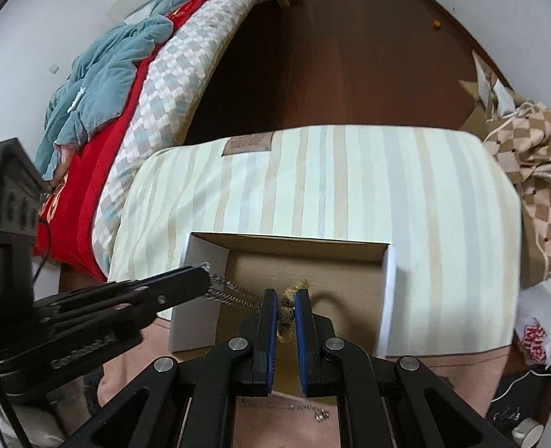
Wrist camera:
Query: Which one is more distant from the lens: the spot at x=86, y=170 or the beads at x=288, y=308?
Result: spot at x=86, y=170
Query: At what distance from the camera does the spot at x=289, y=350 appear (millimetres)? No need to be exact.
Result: 220
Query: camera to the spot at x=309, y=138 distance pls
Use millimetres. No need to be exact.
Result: 286
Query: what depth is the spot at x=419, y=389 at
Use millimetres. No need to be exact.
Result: 50
